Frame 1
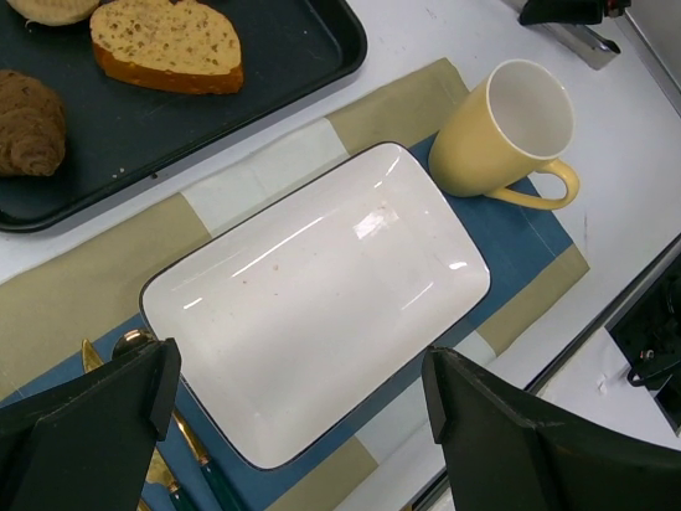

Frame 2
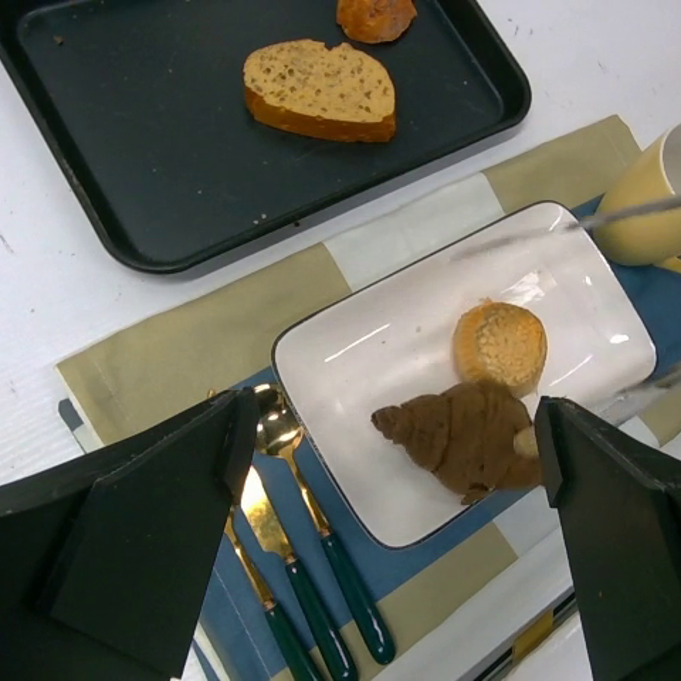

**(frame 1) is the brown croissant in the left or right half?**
Left.

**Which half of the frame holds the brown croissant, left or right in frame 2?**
Right.

